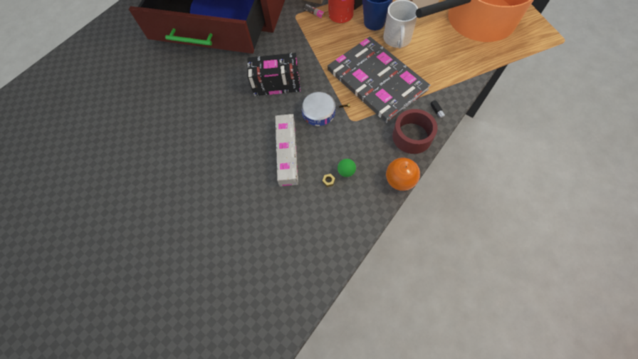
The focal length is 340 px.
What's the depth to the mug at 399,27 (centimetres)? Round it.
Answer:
Its depth is about 89 cm.
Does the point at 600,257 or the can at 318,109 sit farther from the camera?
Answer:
That would be the point at 600,257.
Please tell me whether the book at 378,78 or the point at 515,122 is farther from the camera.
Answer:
Probably the point at 515,122.
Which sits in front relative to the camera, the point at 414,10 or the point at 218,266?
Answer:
Should be the point at 218,266.
